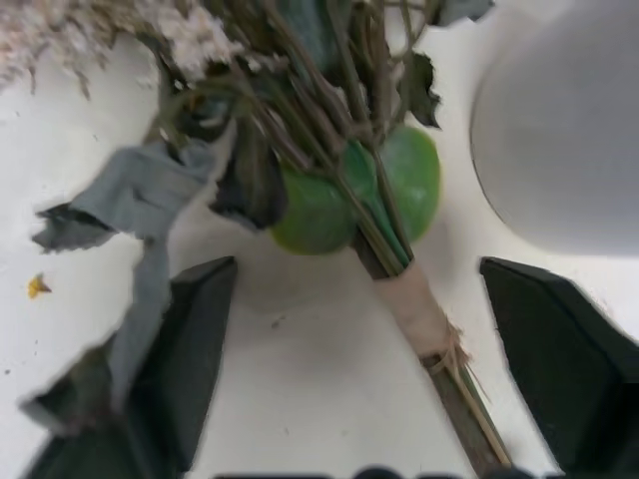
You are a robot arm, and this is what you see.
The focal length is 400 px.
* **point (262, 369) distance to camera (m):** 0.109
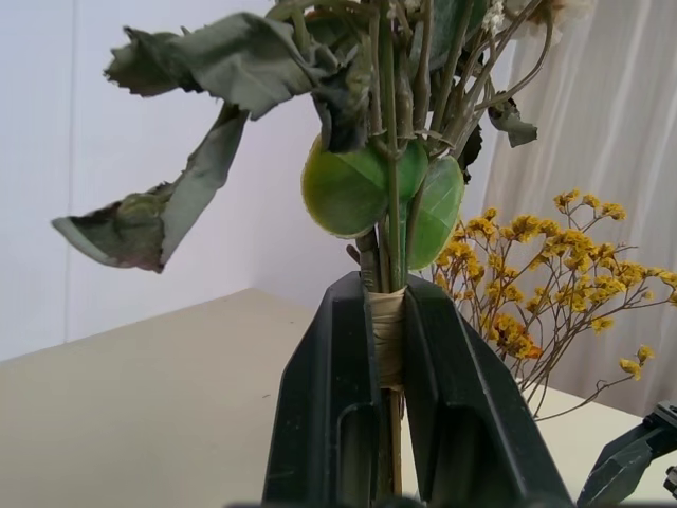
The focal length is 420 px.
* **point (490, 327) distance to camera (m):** 0.265
